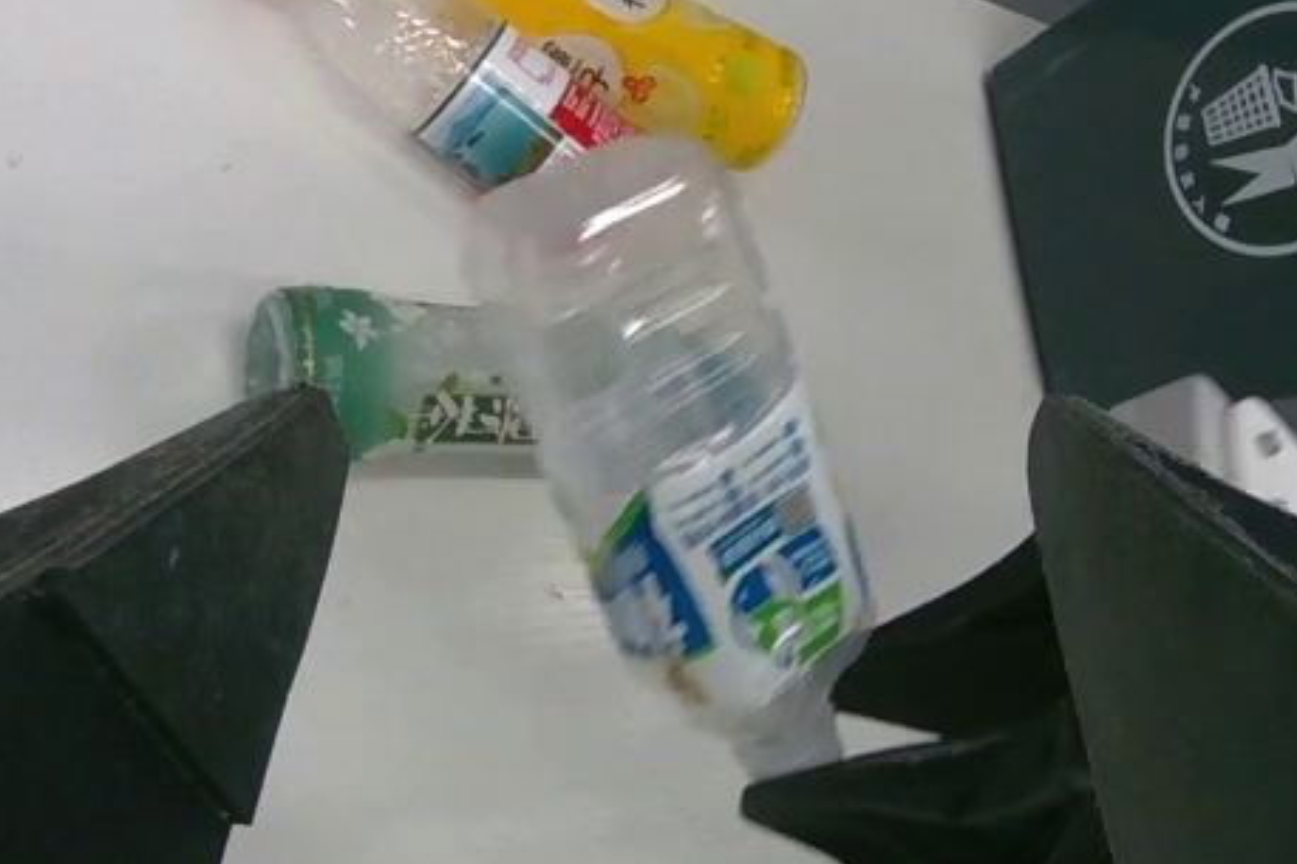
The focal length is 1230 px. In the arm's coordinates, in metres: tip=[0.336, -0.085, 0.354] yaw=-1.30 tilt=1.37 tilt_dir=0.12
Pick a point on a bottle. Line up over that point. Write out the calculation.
Bottle: at (615, 262)
Spot straight below the gripper: (90, 671)
Error right in the image ≈ 0.058 m
Error up in the image ≈ 0.079 m
Image right, in the arm's axes = (cos(yaw), sin(yaw)) = (cos(-1.30), sin(-1.30)) = (0.267, -0.964)
Image up, in the arm's axes = (-sin(yaw), cos(yaw)) = (0.964, 0.267)
Move = error right · image right + error up · image up = 0.058 · (0.267, -0.964) + 0.079 · (0.964, 0.267) = (0.092, -0.035) m
Target = tip + move = (0.336, -0.085) + (0.092, -0.035) = (0.428, -0.120) m
Length of the move = √(0.092² + (-0.035)²) = 0.098 m
Lined up to begin with (within 0.02 m)? 0.098 ≥ 0.02, so no
